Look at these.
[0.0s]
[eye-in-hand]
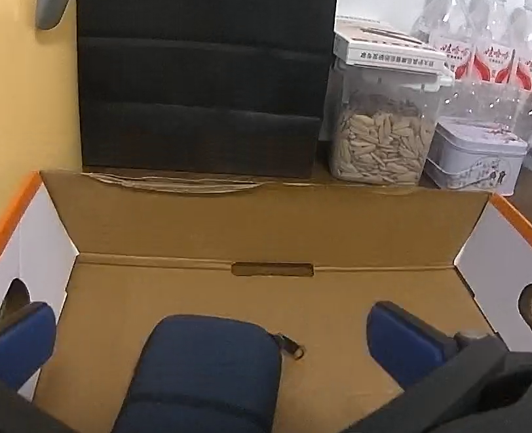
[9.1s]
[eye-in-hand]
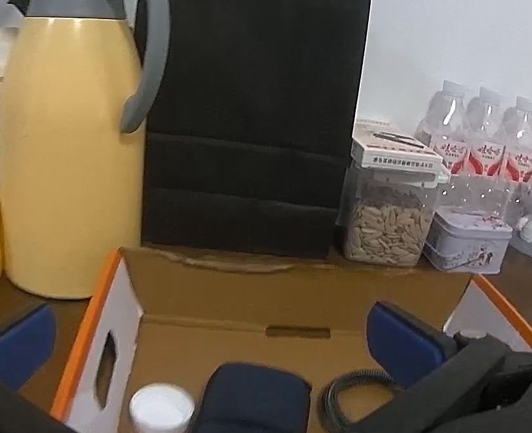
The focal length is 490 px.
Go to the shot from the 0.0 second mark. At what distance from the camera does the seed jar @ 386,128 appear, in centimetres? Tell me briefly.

The seed jar @ 386,128 sits about 46.9 cm away.

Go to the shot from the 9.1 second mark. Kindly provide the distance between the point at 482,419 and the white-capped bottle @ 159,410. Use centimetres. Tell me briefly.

Looks like 27.2 cm.

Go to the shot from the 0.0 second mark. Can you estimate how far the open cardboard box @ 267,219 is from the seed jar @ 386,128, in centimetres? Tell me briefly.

Just about 20.0 cm.

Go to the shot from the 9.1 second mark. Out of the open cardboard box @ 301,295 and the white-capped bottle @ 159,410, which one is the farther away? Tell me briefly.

The open cardboard box is more distant.

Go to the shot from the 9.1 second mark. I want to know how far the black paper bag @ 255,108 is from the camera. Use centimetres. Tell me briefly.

Depth: 53.0 cm.

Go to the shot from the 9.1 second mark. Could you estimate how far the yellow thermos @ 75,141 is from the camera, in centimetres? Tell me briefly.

37.6 cm, roughly.

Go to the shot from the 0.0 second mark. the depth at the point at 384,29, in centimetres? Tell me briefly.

Its depth is about 48.2 cm.

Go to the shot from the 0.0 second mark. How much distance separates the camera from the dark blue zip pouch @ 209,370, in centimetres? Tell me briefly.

Roughly 22.8 cm.

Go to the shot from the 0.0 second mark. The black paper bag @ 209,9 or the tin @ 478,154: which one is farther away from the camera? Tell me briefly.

The tin is further away.

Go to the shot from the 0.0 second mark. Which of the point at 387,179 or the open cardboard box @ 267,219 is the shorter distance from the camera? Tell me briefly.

The open cardboard box @ 267,219, by the look of it.

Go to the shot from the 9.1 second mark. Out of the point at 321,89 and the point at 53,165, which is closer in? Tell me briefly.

The point at 53,165 is nearer.

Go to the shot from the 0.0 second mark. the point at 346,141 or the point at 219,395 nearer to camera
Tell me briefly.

The point at 219,395 is nearer the lens.

